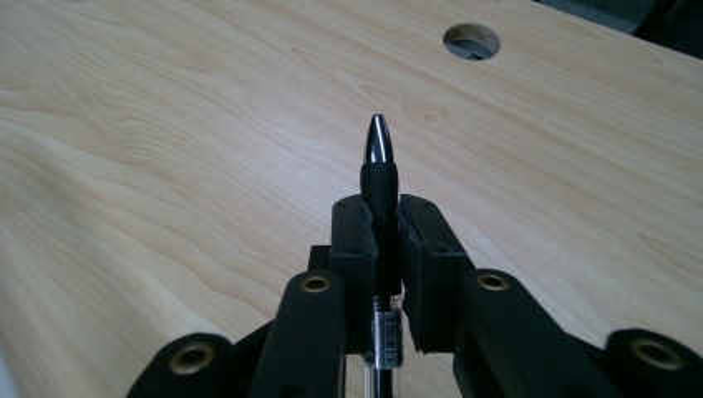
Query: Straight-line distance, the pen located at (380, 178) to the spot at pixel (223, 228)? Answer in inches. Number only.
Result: 6.5
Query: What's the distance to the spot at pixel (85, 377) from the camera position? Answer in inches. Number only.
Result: 7.6
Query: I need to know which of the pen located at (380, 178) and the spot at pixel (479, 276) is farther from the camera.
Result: pen located at (380, 178)
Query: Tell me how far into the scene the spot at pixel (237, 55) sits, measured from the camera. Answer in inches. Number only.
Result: 12.2
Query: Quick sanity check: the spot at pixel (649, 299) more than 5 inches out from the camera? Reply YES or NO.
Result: YES
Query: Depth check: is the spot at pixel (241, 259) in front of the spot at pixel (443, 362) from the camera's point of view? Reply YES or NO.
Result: NO
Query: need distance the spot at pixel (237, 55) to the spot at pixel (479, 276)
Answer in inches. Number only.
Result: 11.9
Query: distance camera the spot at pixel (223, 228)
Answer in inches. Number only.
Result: 9.2
